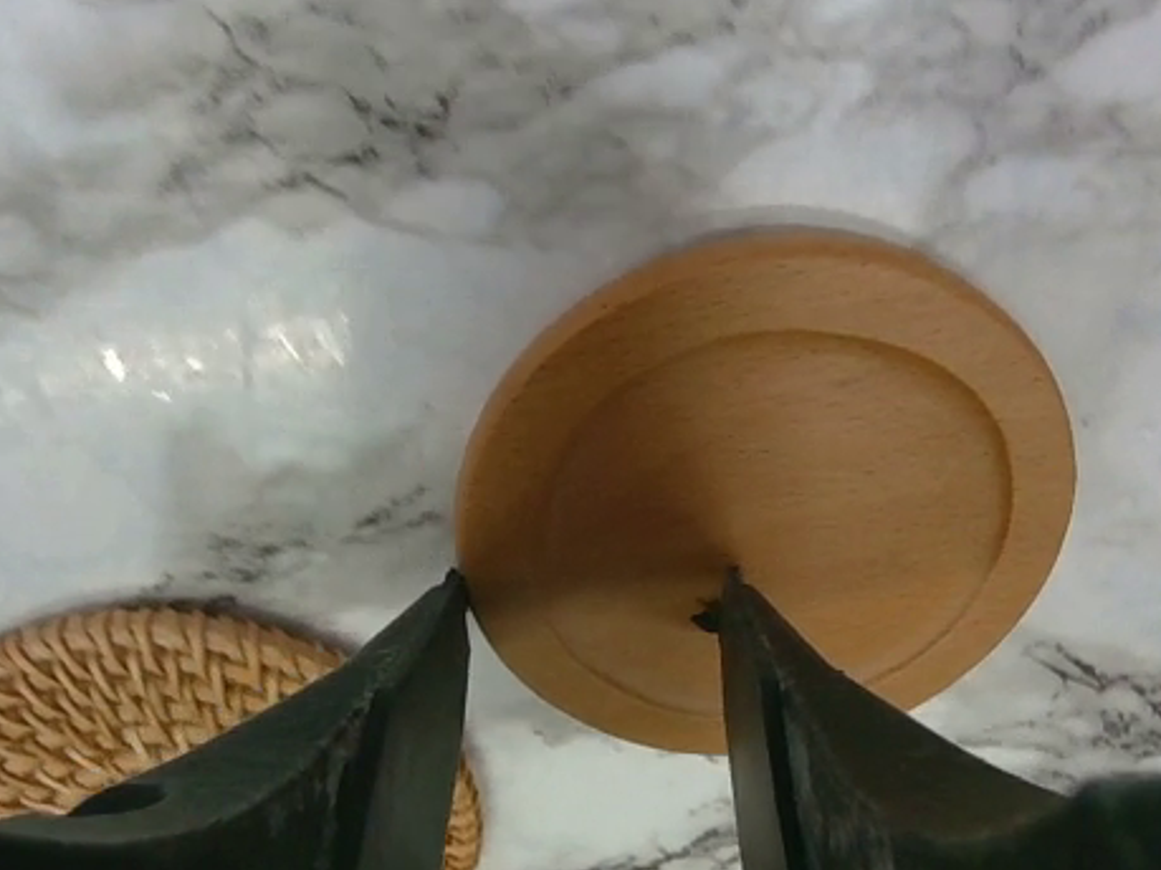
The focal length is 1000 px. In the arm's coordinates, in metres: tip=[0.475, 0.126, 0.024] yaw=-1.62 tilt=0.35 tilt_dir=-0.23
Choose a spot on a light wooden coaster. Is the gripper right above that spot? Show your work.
Light wooden coaster: pixel (798, 408)
Spot straight below the gripper: (593, 596)
Error right in the picture: about 0.028 m
Error up in the picture: about 0.031 m
Picture right, in the arm's axes = (cos(yaw), sin(yaw)) = (cos(-1.62), sin(-1.62)) = (-0.049, -0.999)
Picture up, in the arm's axes = (-sin(yaw), cos(yaw)) = (0.999, -0.049)
Move = error right * picture right + error up * picture up = 0.028 * (-0.049, -0.999) + 0.031 * (0.999, -0.049) = (0.030, -0.029) m
Goal = tip + move = (0.475, 0.126) + (0.030, -0.029) = (0.505, 0.097) m
Length of the move = sqrt(0.030^2 + (-0.029)^2) = 0.042 m
Lined up (within 0.02 m)? 0.042 >= 0.02, so no
